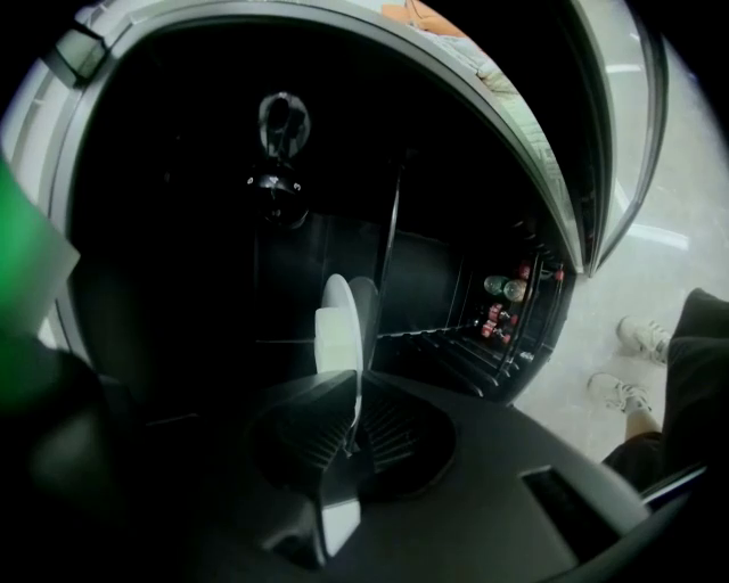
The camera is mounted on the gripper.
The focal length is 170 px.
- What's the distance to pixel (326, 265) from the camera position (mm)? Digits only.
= 364
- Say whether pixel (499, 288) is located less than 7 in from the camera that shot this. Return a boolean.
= false
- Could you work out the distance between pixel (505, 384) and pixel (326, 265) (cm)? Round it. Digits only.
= 50
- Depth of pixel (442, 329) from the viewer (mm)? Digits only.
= 555
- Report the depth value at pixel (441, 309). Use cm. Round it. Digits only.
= 52
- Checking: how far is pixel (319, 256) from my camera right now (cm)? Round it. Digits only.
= 35
